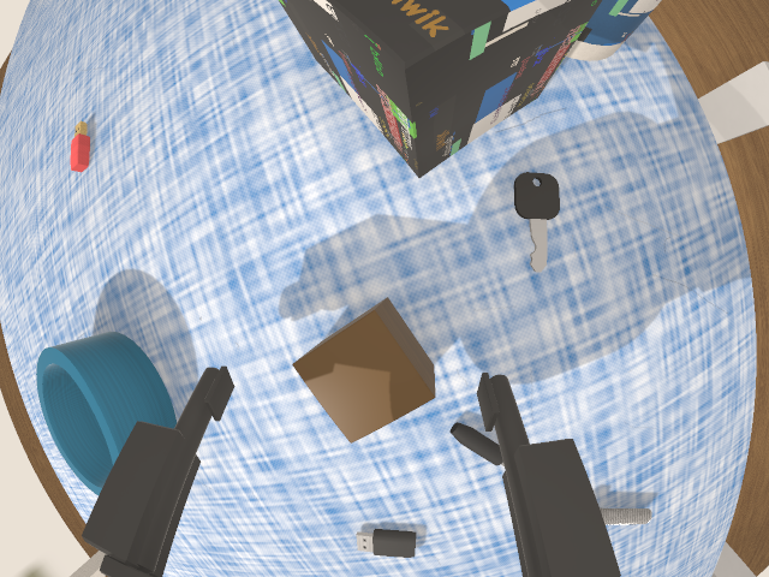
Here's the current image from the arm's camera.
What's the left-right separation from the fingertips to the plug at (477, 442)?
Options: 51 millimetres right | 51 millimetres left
51 millimetres right
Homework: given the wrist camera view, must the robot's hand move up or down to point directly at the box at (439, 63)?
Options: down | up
up
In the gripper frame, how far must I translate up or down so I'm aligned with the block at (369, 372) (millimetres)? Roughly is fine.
12 millimetres up
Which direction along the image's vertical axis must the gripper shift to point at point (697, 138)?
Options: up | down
up
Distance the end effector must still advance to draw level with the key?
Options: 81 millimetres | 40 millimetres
40 millimetres
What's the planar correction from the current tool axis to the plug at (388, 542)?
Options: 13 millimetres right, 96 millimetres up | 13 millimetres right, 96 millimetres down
13 millimetres right, 96 millimetres down
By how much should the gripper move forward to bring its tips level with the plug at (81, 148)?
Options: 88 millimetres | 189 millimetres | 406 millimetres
88 millimetres
